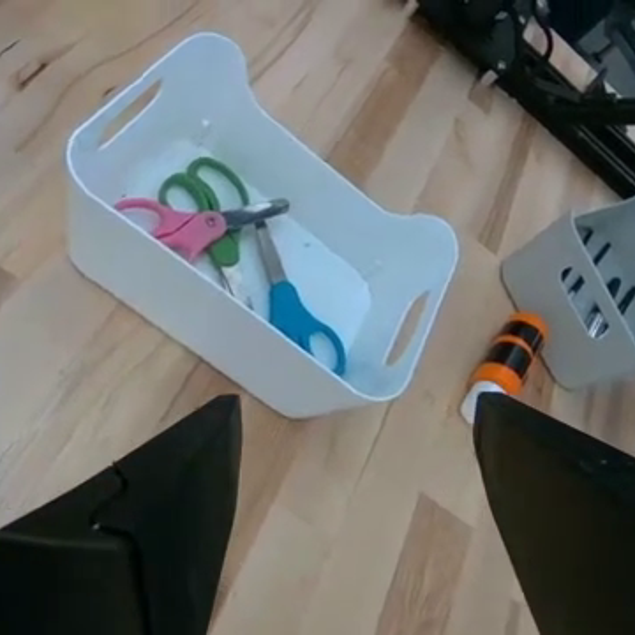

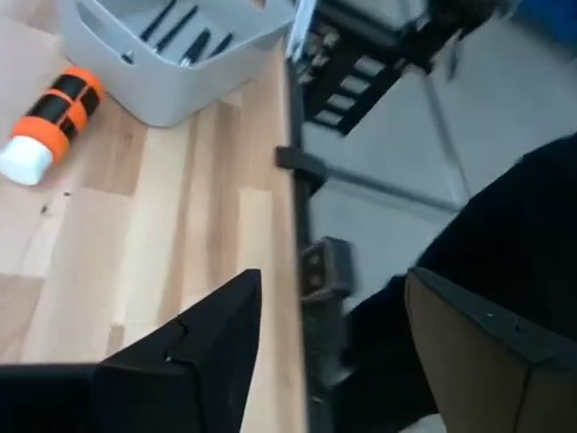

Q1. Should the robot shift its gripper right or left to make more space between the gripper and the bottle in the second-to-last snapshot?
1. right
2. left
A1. 2

